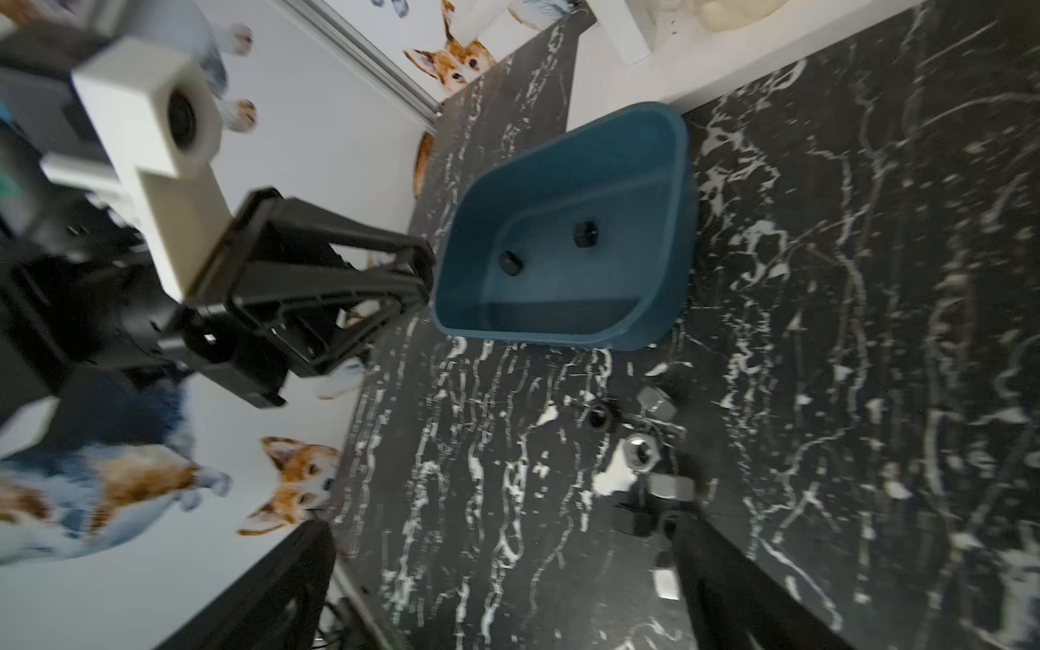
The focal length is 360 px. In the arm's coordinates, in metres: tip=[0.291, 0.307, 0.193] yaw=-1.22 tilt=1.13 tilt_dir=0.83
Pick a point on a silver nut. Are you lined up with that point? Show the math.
Silver nut: at (651, 398)
Where the gripper would land if lowered straight down: (722, 532)
Error right in the picture ≈ -0.017 m
Error up in the picture ≈ 0.071 m
Picture right, in the arm's axes = (cos(yaw), sin(yaw)) = (cos(-1.22), sin(-1.22)) = (0.344, -0.939)
Picture up, in the arm's axes = (-sin(yaw), cos(yaw)) = (0.939, 0.344)
Move = error right * picture right + error up * picture up = -0.017 * (0.344, -0.939) + 0.071 * (0.939, 0.344) = (0.061, 0.040) m
Target = tip + move = (0.291, 0.307) + (0.061, 0.040) = (0.352, 0.347) m
Length of the move = sqrt(0.061^2 + 0.040^2) = 0.073 m
Lined up (within 0.02 m)? 0.073 >= 0.02, so no
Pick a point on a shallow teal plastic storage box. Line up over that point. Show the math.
Shallow teal plastic storage box: at (604, 294)
Where the gripper would land if lowered straight down: (722, 532)
Error right in the picture ≈ -0.049 m
Error up in the picture ≈ 0.166 m
Picture right, in the arm's axes = (cos(yaw), sin(yaw)) = (cos(-1.22), sin(-1.22)) = (0.344, -0.939)
Picture up, in the arm's axes = (-sin(yaw), cos(yaw)) = (0.939, 0.344)
Move = error right * picture right + error up * picture up = -0.049 * (0.344, -0.939) + 0.166 * (0.939, 0.344) = (0.139, 0.103) m
Target = tip + move = (0.291, 0.307) + (0.139, 0.103) = (0.430, 0.410) m
Length of the move = sqrt(0.139^2 + 0.103^2) = 0.173 m
Already lined up (within 0.02 m)? 0.173 >= 0.02, so no
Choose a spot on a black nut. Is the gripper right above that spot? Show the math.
Black nut: at (586, 233)
Where the gripper would land if lowered straight down: (722, 532)
Error right in the picture ≈ -0.051 m
Error up in the picture ≈ 0.219 m
Picture right, in the arm's axes = (cos(yaw), sin(yaw)) = (cos(-1.22), sin(-1.22)) = (0.344, -0.939)
Picture up, in the arm's axes = (-sin(yaw), cos(yaw)) = (0.939, 0.344)
Move = error right * picture right + error up * picture up = -0.051 * (0.344, -0.939) + 0.219 * (0.939, 0.344) = (0.188, 0.123) m
Target = tip + move = (0.291, 0.307) + (0.188, 0.123) = (0.479, 0.430) m
Length of the move = sqrt(0.188^2 + 0.123^2) = 0.225 m
Lined up (within 0.02 m)? 0.225 >= 0.02, so no
